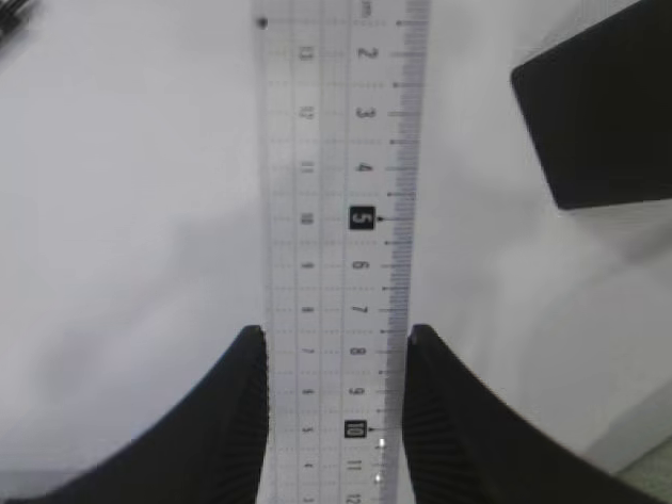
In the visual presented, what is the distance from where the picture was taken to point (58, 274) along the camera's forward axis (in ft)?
0.65

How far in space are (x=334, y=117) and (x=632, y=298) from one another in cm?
22.8

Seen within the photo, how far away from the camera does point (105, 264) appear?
202mm

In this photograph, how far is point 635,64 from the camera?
195 mm

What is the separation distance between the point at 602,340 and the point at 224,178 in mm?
198

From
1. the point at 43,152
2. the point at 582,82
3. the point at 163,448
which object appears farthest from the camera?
the point at 582,82

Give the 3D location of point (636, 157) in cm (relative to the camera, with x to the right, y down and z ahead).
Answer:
(12.1, -3.8, 21.0)

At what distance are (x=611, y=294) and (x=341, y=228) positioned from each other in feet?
0.68

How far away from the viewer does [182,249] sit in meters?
0.21

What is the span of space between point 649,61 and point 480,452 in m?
0.18

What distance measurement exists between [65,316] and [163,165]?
6.8cm

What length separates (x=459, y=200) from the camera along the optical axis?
0.24m

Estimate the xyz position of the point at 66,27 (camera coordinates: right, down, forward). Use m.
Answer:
(-0.102, -0.085, 0.197)

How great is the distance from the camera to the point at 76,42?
0.20 m

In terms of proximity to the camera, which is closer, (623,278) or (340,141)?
(340,141)

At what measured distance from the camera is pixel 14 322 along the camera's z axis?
19.4 centimetres

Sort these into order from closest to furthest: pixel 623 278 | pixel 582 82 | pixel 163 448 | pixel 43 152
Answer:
pixel 163 448
pixel 43 152
pixel 582 82
pixel 623 278

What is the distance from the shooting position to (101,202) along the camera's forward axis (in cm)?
20.1

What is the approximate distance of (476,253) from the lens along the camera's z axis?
244 millimetres

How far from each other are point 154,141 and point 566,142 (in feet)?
0.60

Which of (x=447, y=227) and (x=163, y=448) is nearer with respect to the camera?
(x=163, y=448)

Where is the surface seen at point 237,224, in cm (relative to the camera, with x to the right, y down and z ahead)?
(-4.1, -1.1, 21.5)
